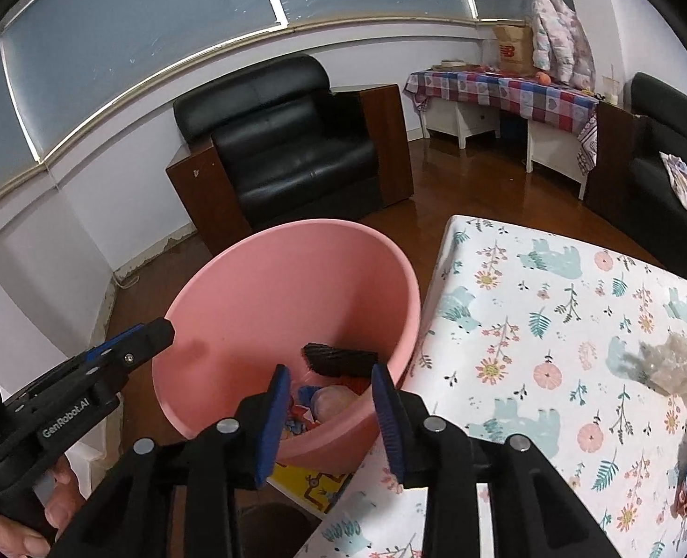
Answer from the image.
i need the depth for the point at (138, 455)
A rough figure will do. 0.05 m.
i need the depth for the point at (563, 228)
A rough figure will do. 0.93 m.
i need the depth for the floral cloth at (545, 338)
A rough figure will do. 0.17 m.
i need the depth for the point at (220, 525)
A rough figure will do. 0.04 m.
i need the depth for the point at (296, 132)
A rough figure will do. 1.25 m.
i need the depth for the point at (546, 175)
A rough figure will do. 1.24 m.
